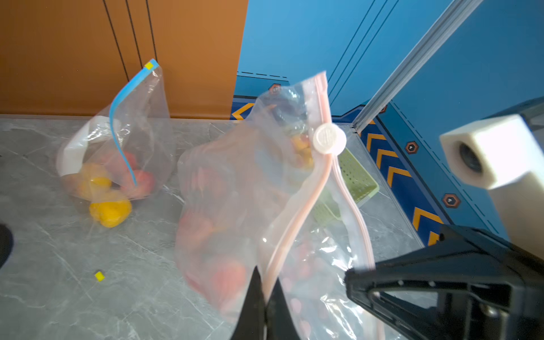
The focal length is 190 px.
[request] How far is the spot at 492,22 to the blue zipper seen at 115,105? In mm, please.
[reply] About 900mm
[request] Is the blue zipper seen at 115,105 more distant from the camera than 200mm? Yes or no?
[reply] Yes
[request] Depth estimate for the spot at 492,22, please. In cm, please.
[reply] About 49.8cm
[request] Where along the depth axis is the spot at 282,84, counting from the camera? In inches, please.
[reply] About 24.5in
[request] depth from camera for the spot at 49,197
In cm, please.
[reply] About 39.4cm
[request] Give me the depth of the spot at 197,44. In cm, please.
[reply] About 46.0cm
